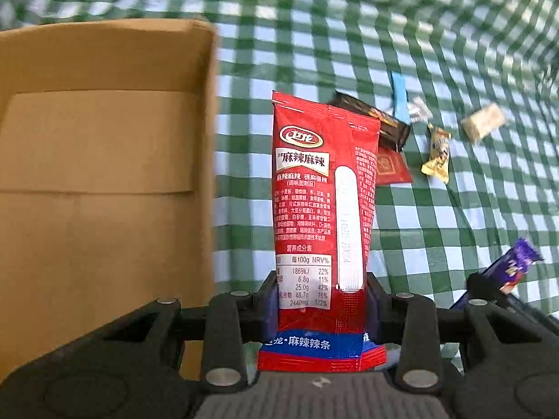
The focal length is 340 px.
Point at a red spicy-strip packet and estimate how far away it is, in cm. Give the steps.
Position in the image: (322, 144)
Edge pixels: (273, 212), (374, 213)
Apparent span = √((374 − 273)² + (213 − 212)²) = 101 px
Physical span ≈ 4.5 cm
Distance = focal length × physical span / apparent span = 340 × 4.5 / 101 = 15.1 cm
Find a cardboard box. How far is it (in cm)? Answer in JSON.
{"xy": [93, 121], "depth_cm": 30.4}
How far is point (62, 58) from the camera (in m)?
0.261
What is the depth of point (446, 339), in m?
0.091
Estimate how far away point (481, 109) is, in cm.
56.5
